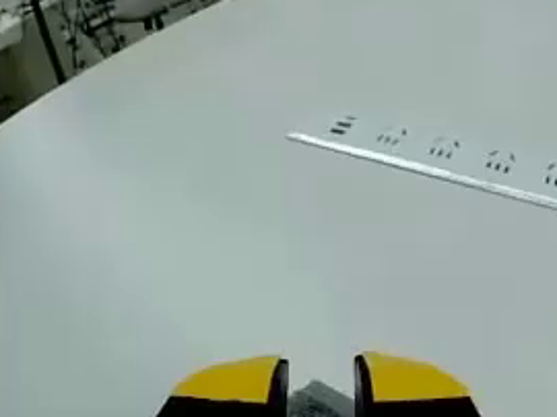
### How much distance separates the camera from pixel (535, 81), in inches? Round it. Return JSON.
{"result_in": 14}

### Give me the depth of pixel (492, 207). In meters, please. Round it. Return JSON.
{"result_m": 0.25}

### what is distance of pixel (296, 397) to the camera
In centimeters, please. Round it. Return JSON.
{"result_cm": 18}

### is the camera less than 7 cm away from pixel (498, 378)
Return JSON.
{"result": false}

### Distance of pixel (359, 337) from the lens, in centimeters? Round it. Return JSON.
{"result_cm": 21}

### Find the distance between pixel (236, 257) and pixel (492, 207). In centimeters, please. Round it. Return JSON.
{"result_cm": 16}

